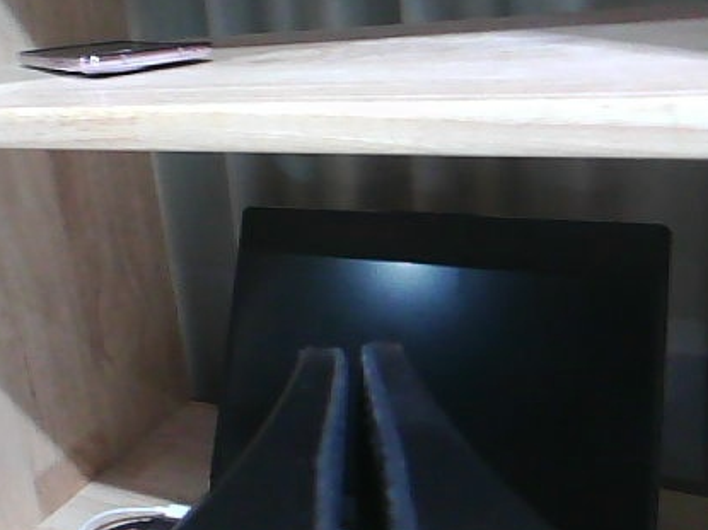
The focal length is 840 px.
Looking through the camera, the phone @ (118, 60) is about 42 cm away.
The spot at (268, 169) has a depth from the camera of 75 cm.
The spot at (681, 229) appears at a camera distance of 60 cm.
